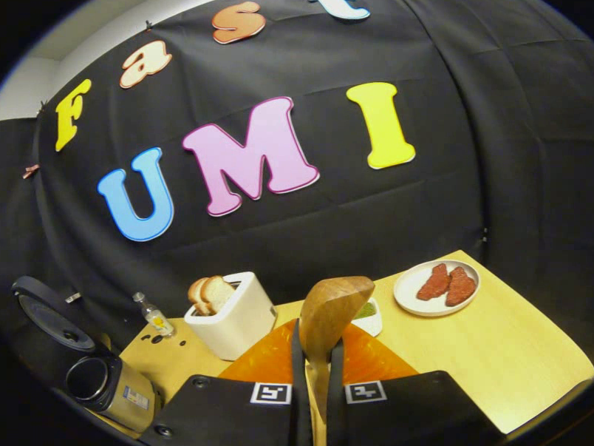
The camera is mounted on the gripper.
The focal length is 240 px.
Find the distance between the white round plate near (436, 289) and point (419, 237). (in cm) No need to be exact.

roughly 30 cm

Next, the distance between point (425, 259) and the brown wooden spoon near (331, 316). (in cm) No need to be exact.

roughly 74 cm

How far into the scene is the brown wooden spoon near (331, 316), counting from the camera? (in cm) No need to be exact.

roughly 10 cm

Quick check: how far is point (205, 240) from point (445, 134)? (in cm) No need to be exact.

roughly 86 cm

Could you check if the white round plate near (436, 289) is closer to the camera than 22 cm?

no

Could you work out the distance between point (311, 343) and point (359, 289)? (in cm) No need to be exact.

roughly 4 cm

